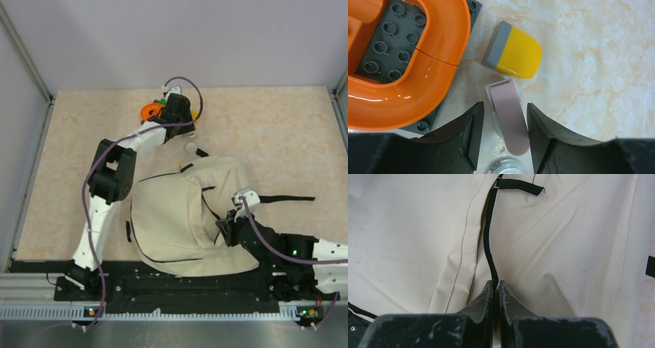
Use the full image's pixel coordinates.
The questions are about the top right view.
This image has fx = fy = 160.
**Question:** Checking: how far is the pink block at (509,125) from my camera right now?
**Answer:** Approximately 5.1 inches.

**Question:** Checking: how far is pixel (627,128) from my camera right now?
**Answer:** Approximately 9.6 inches.

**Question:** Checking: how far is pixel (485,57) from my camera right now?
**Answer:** Approximately 5.7 inches.

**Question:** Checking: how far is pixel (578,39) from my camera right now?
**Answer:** Approximately 7.8 inches.

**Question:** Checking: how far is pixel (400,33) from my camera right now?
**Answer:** Approximately 4.7 inches.

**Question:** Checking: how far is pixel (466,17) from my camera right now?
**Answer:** Approximately 4.8 inches.

